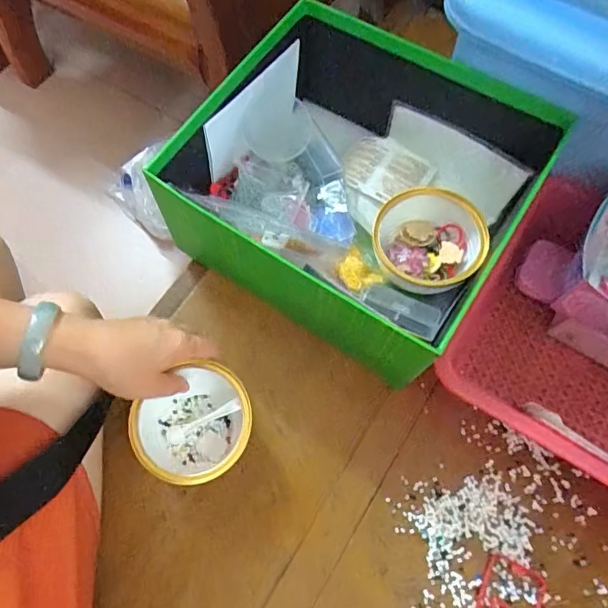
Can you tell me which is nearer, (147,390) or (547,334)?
(147,390)

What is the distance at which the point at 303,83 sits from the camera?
536 mm

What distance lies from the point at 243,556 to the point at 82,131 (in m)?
1.43

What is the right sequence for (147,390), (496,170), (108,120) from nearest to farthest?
(147,390) → (496,170) → (108,120)

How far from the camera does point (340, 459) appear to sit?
0.44m

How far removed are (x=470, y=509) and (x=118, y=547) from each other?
302 mm

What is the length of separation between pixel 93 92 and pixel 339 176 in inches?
44.05

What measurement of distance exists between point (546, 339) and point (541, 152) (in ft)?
0.58

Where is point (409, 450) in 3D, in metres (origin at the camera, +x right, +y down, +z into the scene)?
(0.094, 0.132, 0.446)

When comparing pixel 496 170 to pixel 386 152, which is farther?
pixel 386 152

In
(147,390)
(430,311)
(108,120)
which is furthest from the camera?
(108,120)

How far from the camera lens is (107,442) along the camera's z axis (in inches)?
15.84

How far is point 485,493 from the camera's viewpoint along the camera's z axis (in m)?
0.43

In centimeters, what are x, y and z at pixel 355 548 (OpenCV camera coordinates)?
(4.2, 20.5, 41.2)

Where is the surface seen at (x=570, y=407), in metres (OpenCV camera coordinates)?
(0.244, 0.096, 0.467)

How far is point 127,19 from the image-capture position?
28.33 inches

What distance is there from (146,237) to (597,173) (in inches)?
31.56

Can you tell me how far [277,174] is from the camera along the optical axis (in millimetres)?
481

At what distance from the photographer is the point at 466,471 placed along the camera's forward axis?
0.44m

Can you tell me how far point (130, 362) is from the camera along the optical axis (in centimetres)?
35.7

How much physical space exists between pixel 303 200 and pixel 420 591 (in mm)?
358

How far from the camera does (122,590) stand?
0.40 metres
